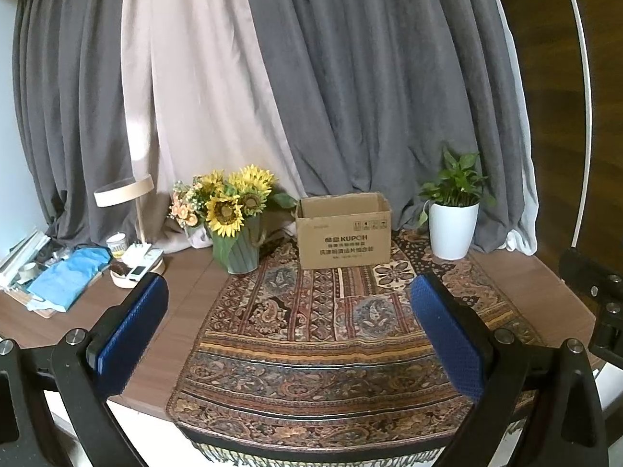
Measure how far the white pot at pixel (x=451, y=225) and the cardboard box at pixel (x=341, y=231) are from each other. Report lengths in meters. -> 0.272
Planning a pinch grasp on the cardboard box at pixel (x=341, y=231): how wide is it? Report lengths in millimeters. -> 224
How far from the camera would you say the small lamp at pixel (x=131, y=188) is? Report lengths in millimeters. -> 659
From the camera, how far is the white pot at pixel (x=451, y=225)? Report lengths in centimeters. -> 63.2
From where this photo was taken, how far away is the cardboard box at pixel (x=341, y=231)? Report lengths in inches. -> 26.9
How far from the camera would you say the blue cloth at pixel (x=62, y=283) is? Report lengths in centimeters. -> 66.3
